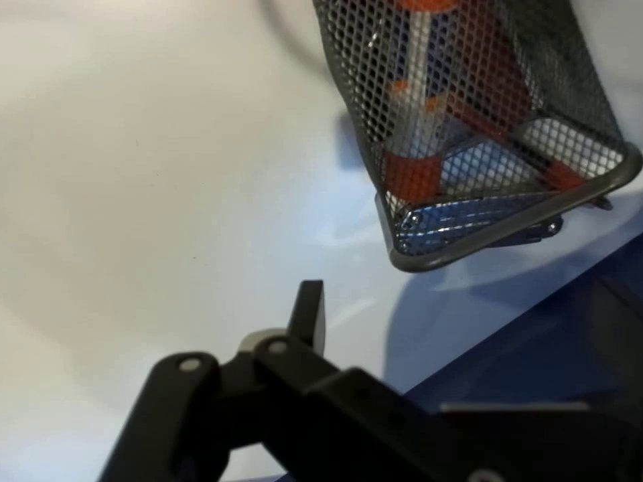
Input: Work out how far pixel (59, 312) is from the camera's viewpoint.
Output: About 30.3 centimetres
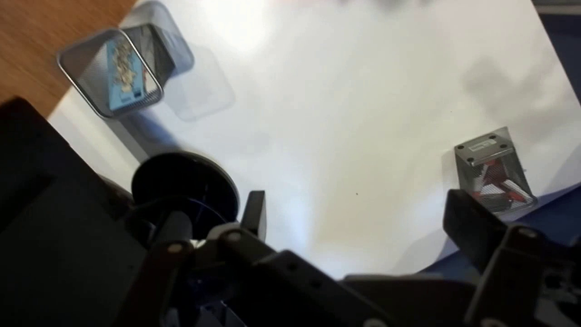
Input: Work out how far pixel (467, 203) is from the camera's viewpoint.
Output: About 14.1 centimetres
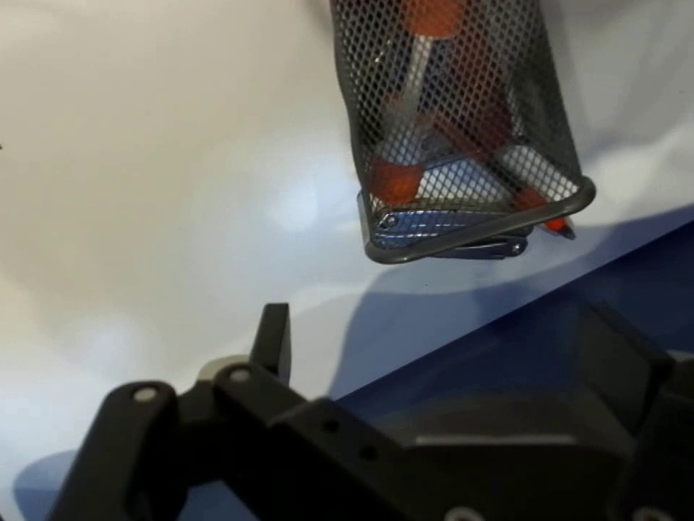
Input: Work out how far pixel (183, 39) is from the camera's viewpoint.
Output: About 25.7 centimetres
